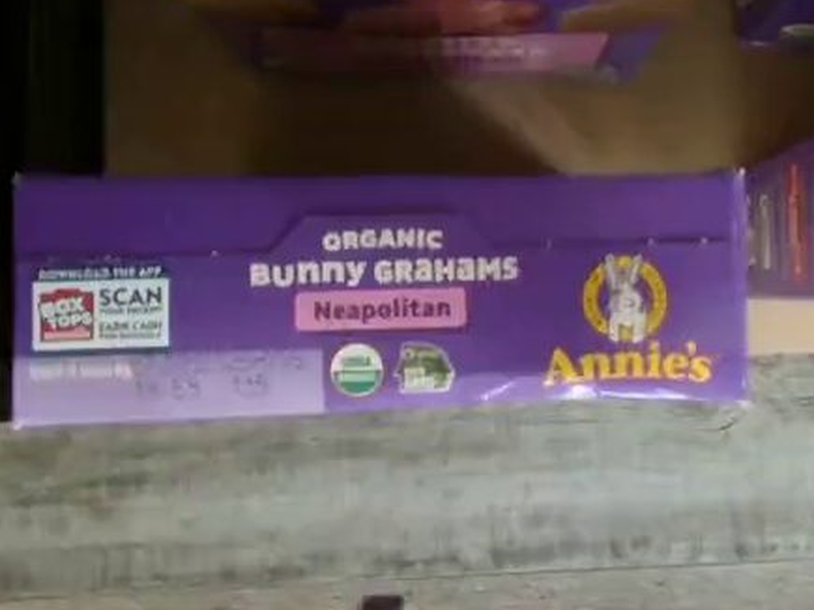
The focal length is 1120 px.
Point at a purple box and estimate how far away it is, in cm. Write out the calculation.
Pixel: (182, 300)
Edges: (18, 302), (746, 296)
Span in the image = √((746 − 18)² + (302 − 296)²) = 728 px
True span ≈ 13.5 cm
Distance from the camera = focal length × true span / span in the image = 1120 × 13.5 / 728 = 20.8 cm
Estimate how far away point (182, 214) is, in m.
0.211
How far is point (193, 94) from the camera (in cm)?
41.3
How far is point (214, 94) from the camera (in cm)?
41.3
